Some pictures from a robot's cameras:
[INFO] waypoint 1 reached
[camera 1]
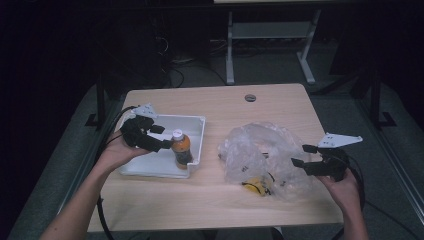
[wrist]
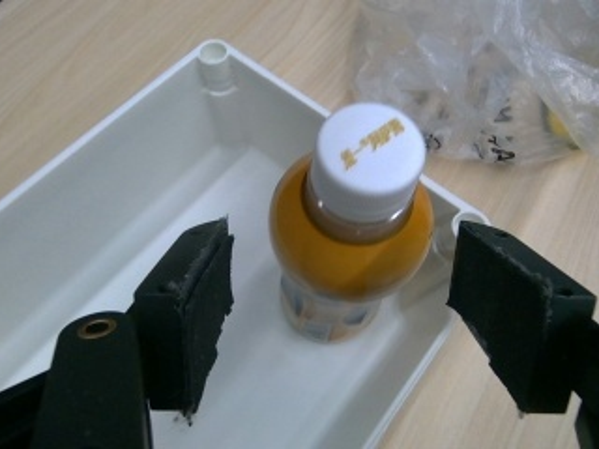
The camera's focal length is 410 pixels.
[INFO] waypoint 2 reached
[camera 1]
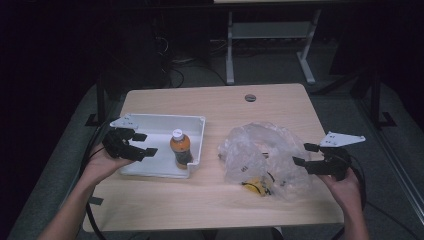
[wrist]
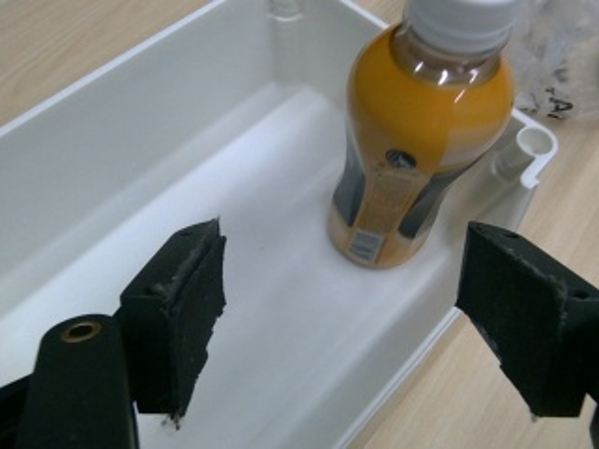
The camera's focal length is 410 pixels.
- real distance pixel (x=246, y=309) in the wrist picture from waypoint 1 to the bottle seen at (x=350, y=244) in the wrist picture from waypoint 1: 5.7 inches
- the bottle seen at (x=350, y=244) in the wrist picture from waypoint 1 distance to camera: 5.1 inches
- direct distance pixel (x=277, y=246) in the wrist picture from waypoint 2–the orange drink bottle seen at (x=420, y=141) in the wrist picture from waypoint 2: 5.3 inches
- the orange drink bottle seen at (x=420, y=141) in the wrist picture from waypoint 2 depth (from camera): 5.4 inches
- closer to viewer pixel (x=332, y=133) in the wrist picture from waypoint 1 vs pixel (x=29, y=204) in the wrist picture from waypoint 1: pixel (x=332, y=133) in the wrist picture from waypoint 1
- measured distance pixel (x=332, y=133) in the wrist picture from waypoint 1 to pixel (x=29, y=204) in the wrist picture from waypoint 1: 6.8 inches
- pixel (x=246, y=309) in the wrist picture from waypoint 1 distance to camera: 10.1 inches
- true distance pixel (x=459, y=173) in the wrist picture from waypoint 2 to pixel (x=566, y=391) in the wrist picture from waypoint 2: 3.8 inches
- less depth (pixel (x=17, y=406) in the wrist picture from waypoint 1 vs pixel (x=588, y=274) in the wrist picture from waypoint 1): pixel (x=17, y=406) in the wrist picture from waypoint 1
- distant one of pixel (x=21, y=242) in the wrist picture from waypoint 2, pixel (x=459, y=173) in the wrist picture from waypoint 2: pixel (x=21, y=242) in the wrist picture from waypoint 2
